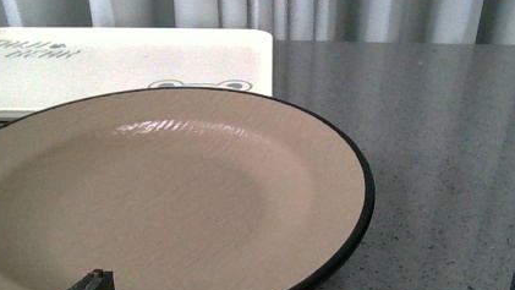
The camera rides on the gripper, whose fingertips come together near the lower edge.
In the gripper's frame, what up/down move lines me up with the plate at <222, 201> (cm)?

Down by 8.9 centimeters

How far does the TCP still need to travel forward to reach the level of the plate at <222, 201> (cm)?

Approx. 16.8 centimeters

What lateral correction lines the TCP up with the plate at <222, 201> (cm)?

Left by 3.2 centimeters

